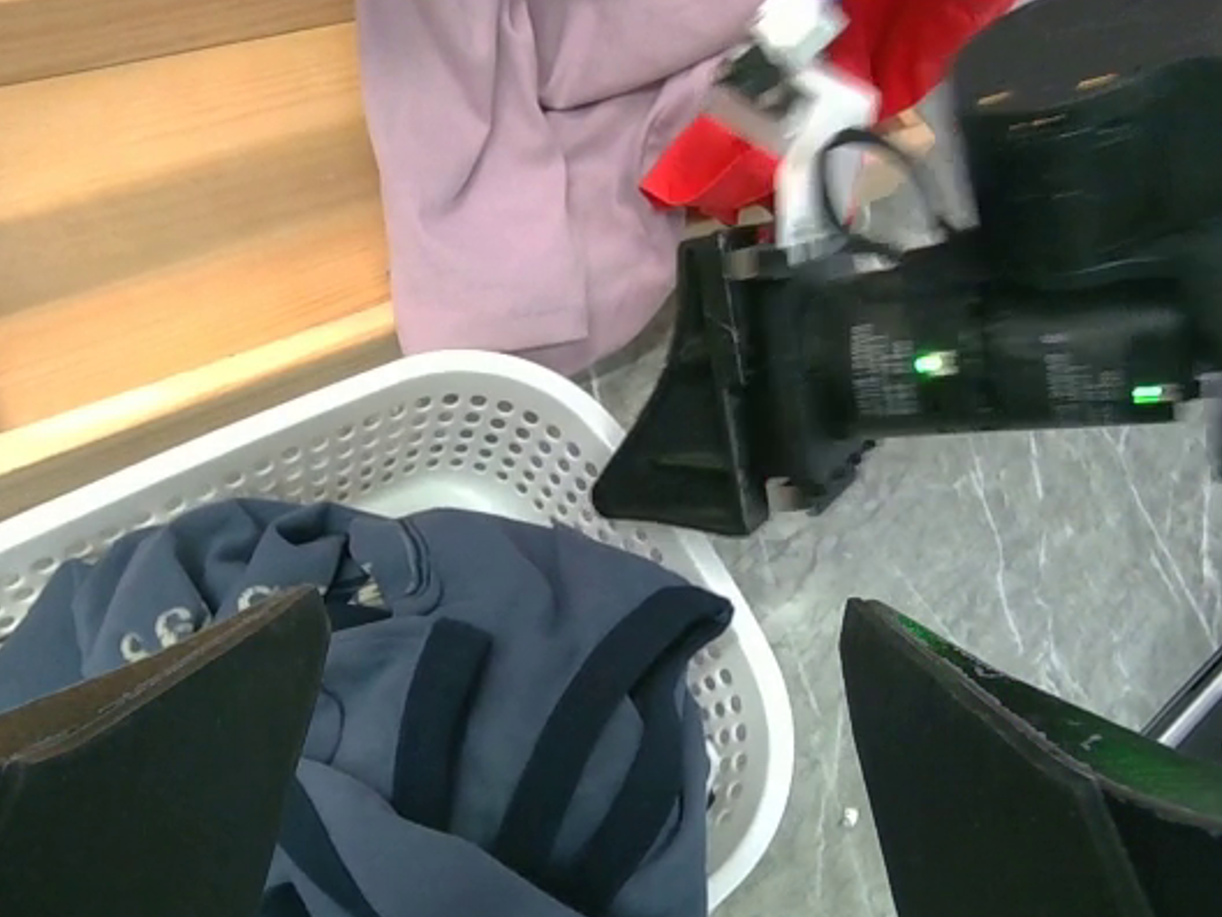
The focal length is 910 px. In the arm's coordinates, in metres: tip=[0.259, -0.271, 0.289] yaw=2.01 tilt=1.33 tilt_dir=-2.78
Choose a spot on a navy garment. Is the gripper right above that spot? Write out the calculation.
Navy garment: at (489, 878)
Going straight down, the gripper lands at: (455, 752)
Offset right in the picture ≈ 0.006 m
Offset up in the picture ≈ -0.036 m
Picture right, in the arm's axes = (cos(yaw), sin(yaw)) = (cos(2.01), sin(2.01)) = (-0.425, 0.905)
Picture up, in the arm's axes = (-sin(yaw), cos(yaw)) = (-0.905, -0.425)
Move = offset right × picture right + offset up × picture up = 0.006 × (-0.425, 0.905) + (-0.036) × (-0.905, -0.425) = (0.030, 0.021) m
Target = tip + move = (0.259, -0.271) + (0.030, 0.021) = (0.289, -0.250) m
Length of the move = √(0.030² + 0.021²) = 0.037 m
Lined up (within 0.02 m)? 0.037 ≥ 0.02, so no
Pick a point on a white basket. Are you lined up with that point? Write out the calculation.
White basket: at (477, 431)
Going straight down, the gripper lands at: (455, 752)
Offset right in the picture ≈ 0.010 m
Offset up in the picture ≈ 0.157 m
Picture right, in the arm's axes = (cos(yaw), sin(yaw)) = (cos(2.01), sin(2.01)) = (-0.425, 0.905)
Picture up, in the arm's axes = (-sin(yaw), cos(yaw)) = (-0.905, -0.425)
Move = offset right × picture right + offset up × picture up = 0.010 × (-0.425, 0.905) + 0.157 × (-0.905, -0.425) = (-0.146, -0.058) m
Target = tip + move = (0.259, -0.271) + (-0.146, -0.058) = (0.113, -0.329) m
Length of the move = √((-0.146)² + (-0.058)²) = 0.157 m
Lined up (within 0.02 m)? 0.157 ≥ 0.02, so no
